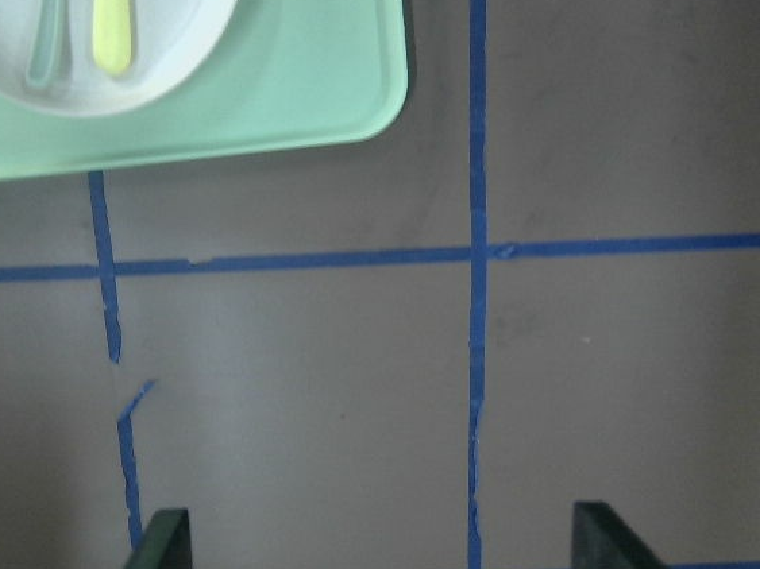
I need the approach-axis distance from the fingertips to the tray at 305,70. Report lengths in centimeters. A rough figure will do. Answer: 24 cm
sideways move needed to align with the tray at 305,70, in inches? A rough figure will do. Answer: left 1 in
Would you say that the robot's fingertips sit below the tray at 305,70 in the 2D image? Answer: yes
